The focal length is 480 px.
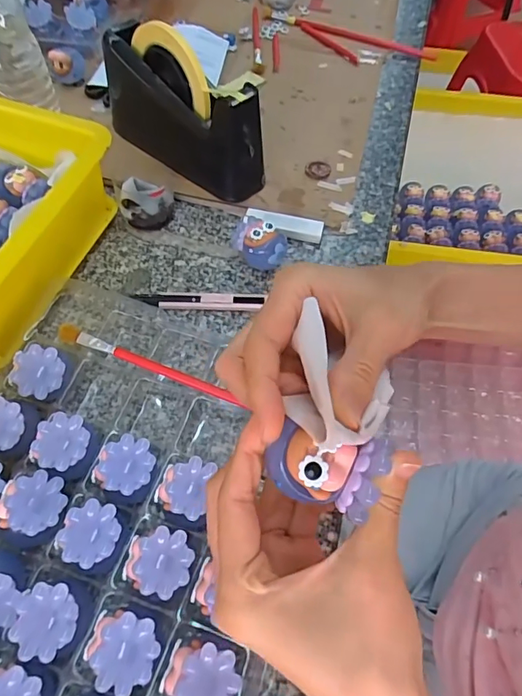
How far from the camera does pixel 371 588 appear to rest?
19.0 centimetres

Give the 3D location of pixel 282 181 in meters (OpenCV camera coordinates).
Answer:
(0.024, -0.184, 0.528)

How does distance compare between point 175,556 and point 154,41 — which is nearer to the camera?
point 175,556

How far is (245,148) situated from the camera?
475 mm

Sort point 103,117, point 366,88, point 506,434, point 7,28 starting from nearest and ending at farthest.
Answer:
point 7,28
point 103,117
point 366,88
point 506,434

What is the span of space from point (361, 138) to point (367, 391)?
466 millimetres

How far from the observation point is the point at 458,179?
1.012 m

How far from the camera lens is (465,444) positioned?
0.801 m

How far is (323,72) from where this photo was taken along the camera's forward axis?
0.637 m

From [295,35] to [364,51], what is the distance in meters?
0.102

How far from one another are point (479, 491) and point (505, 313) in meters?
0.239

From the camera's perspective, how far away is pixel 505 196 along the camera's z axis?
3.415ft

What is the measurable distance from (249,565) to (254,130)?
39.4 centimetres

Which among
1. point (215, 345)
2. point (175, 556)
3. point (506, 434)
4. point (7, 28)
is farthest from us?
point (506, 434)

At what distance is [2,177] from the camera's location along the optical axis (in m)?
0.466

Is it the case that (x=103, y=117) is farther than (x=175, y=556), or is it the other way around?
(x=103, y=117)

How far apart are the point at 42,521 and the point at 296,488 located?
0.190 m

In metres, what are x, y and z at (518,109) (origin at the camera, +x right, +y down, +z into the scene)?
(0.463, -0.431, 0.868)

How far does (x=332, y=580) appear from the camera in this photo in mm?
193

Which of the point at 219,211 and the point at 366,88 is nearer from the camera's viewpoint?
the point at 219,211

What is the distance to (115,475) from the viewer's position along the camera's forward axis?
1.033 feet

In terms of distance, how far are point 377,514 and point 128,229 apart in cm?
39.1

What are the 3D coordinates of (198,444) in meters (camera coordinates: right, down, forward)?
(-0.049, 0.075, 0.376)
